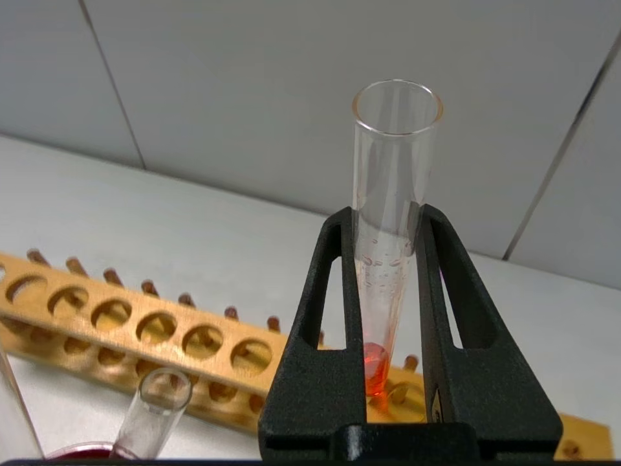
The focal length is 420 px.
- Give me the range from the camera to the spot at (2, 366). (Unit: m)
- 0.175 meters
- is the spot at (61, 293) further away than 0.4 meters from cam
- no
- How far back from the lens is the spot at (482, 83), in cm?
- 28.6 centimeters
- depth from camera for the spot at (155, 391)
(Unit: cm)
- 15.0 centimeters
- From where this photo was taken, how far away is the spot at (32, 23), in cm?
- 39.7 centimeters
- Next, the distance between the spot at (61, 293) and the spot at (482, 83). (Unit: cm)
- 30.8 centimeters
